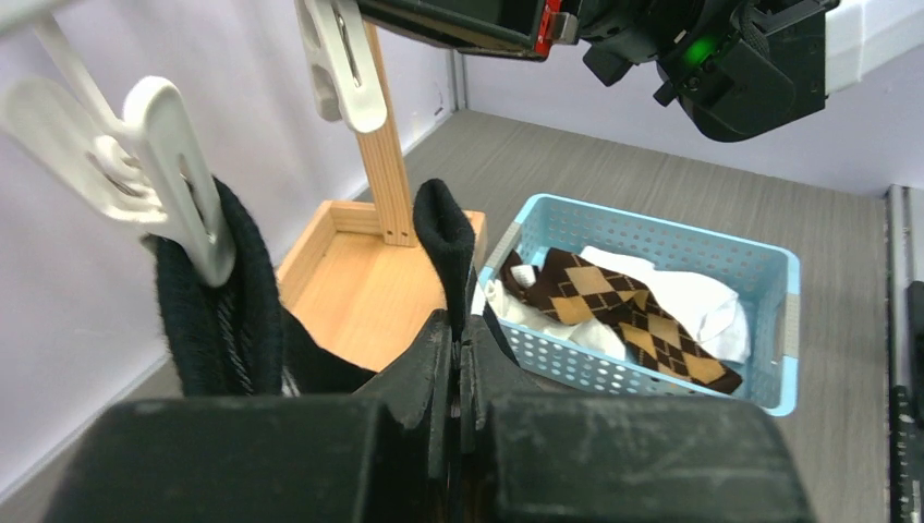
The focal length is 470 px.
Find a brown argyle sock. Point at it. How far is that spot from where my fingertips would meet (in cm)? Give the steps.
Where the fingertips would meet: at (453, 321), depth: about 14.9 cm
Brown argyle sock: at (579, 291), depth: about 49.7 cm
Ahead = object depth - fingertip depth = 49.7 - 14.9 = 34.8 cm
Right of the fingertips: about 12.6 cm
Down from the fingertips: about 1.1 cm
Distance = sqrt(ahead^2 + right^2 + down^2) = sqrt(34.8^2 + 12.6^2 + 1.1^2) = 37.0 cm
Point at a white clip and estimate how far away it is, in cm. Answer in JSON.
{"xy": [344, 76], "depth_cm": 14.2}
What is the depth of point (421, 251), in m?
0.65
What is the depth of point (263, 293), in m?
0.12
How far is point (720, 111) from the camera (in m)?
0.24
